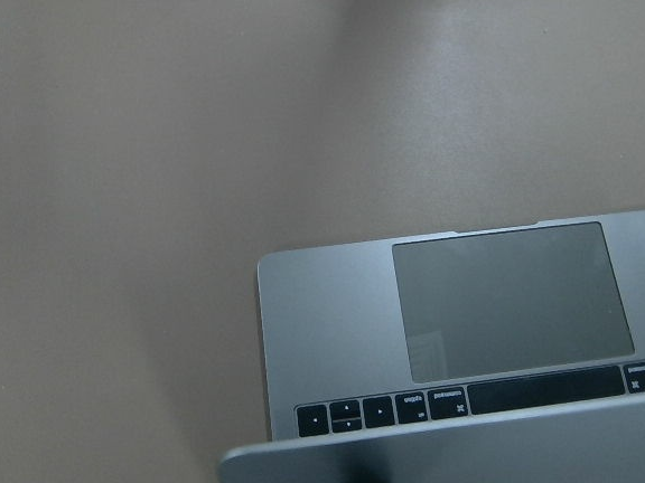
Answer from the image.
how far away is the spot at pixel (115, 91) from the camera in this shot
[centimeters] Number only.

36.3

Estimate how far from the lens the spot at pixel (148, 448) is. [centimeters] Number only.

30.2

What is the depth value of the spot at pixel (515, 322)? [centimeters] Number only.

31.3

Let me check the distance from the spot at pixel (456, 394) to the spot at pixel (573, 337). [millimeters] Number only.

81

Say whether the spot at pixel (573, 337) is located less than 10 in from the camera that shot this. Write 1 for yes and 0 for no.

0

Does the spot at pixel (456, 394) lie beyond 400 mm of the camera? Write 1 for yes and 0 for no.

0

